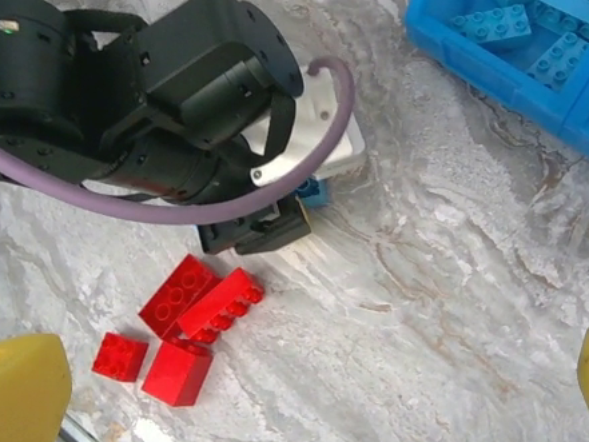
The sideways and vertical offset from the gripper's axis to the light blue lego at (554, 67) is 190 millimeters right and 42 millimeters down.
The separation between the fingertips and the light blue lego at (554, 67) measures 389 millimeters.
